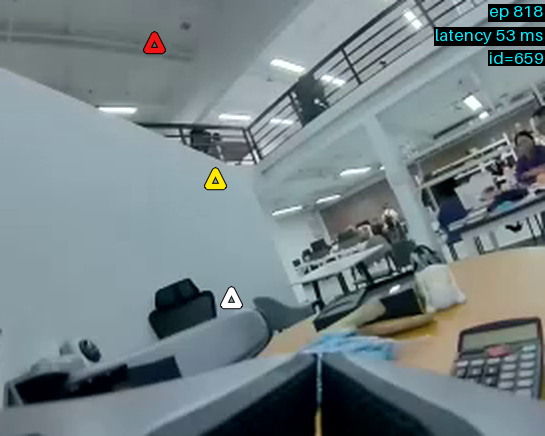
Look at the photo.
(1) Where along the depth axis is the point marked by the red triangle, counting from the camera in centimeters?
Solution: 429
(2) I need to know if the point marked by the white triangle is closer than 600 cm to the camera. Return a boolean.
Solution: True
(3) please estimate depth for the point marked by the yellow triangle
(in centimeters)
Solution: 298
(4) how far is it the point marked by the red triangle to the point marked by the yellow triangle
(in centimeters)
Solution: 303
